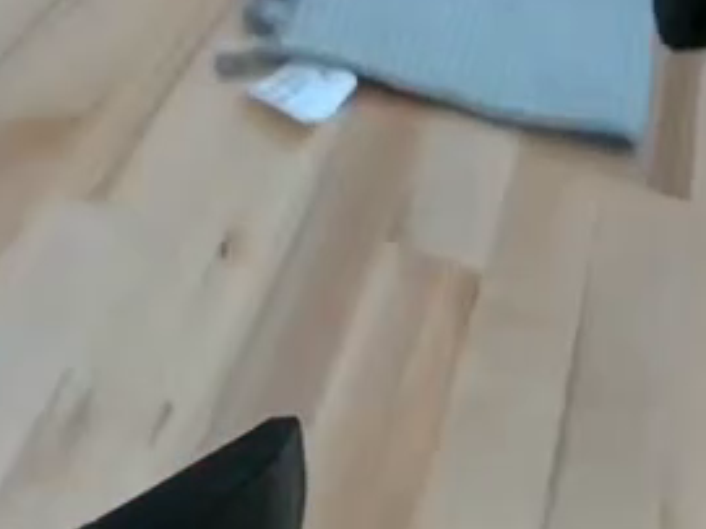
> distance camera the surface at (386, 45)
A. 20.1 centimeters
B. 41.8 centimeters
B. 41.8 centimeters
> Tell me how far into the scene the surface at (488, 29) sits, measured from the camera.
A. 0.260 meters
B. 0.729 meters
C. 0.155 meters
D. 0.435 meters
D. 0.435 meters
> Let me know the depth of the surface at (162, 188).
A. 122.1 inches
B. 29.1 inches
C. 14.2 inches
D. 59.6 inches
C. 14.2 inches
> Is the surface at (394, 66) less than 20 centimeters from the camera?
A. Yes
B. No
B. No
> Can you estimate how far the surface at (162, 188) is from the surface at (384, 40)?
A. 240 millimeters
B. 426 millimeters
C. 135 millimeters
C. 135 millimeters
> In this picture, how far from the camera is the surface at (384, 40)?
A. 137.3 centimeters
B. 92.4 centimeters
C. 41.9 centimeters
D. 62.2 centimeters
C. 41.9 centimeters
